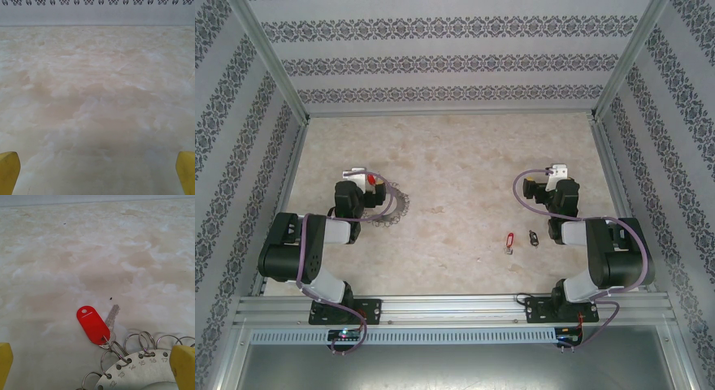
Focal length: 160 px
| fingertips to the red-tagged key at (93,324) along approach axis | 69 millimetres. |
